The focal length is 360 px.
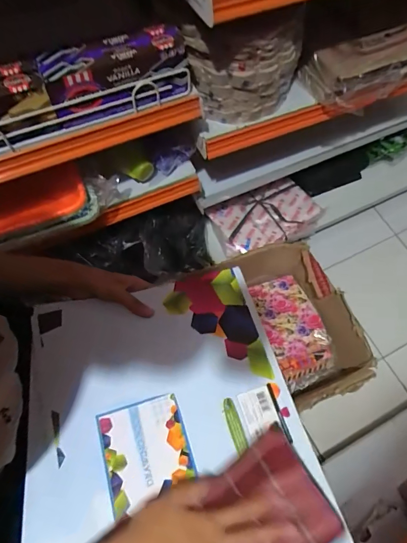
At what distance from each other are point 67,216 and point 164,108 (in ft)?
0.843

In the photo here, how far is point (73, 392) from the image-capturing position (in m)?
0.439

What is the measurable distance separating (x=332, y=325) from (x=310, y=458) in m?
0.538

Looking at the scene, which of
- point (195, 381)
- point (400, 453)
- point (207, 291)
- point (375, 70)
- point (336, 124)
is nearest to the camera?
point (195, 381)

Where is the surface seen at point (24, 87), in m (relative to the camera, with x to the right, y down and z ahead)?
(-0.237, -0.244, 0.471)

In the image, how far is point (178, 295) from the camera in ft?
1.669

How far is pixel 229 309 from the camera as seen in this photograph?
0.508 meters

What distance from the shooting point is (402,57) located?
0.682 meters

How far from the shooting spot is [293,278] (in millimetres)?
1042

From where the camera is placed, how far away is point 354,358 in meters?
0.860

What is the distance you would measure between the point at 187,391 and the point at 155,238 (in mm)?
548

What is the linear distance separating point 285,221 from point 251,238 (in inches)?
4.19

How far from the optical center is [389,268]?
115.6cm

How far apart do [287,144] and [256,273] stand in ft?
1.210

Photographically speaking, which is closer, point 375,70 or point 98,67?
point 98,67

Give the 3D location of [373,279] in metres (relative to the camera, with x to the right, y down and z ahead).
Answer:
(0.561, 0.028, 1.173)

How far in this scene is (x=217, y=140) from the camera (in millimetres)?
685

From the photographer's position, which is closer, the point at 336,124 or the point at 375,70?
the point at 375,70

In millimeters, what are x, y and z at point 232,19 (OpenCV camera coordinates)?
(40, -353, 498)

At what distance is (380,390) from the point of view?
0.978m

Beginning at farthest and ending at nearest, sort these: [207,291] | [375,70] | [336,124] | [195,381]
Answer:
[336,124] > [375,70] > [207,291] > [195,381]

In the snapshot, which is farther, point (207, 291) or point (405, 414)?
point (405, 414)

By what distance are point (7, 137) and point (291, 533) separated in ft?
2.005
